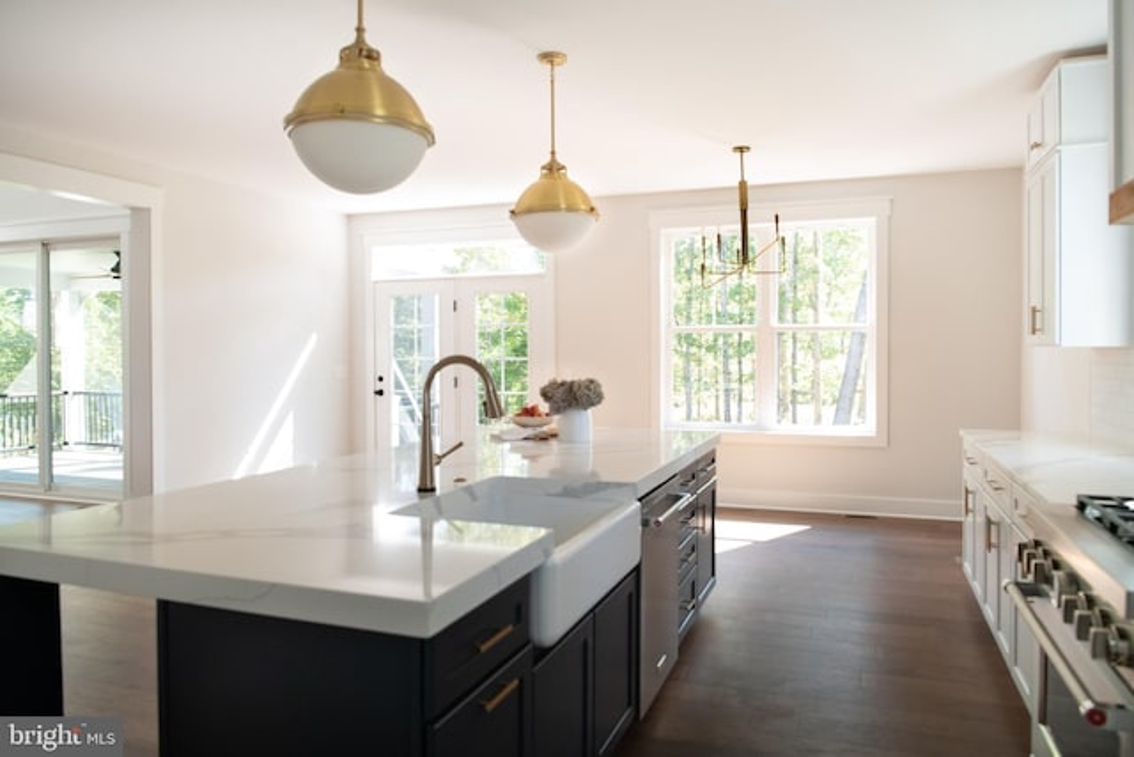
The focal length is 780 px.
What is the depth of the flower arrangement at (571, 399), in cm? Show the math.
Opposite edges: (541, 399), (603, 389)
True size: about 26.7 cm
Size in the image = sqrt((603 - 541)^2 + (399 - 389)^2) = 63 px
Distance = focal length * true size / size in the image = 780 * 26.7 / 63 = 330.6 cm
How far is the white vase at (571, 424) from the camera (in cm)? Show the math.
Opposite edges: (556, 426), (591, 426)
True size: about 15.5 cm
Size in the image = 591 - 556 = 35 px
Distance = focal length * true size / size in the image = 780 * 15.5 / 35 = 345.4 cm
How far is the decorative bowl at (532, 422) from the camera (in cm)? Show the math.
Opposite edges: (511, 421), (554, 421)
True size: about 20.7 cm
Size in the image = 554 - 511 = 43 px
Distance = focal length * true size / size in the image = 780 * 20.7 / 43 = 375.5 cm
